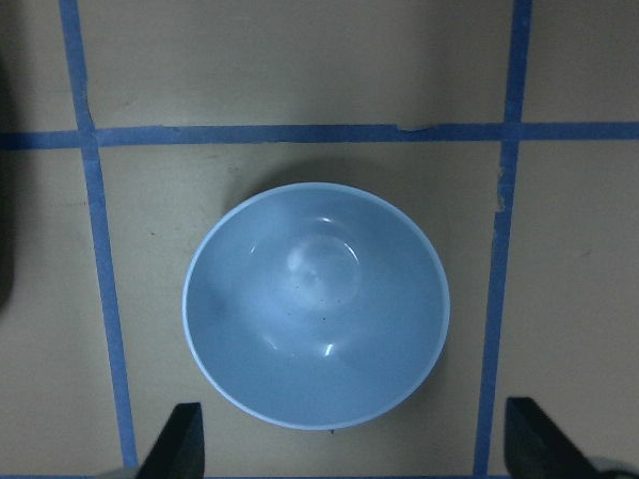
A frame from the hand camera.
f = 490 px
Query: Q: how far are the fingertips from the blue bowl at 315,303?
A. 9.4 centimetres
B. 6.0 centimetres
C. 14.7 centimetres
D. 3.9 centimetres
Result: C. 14.7 centimetres
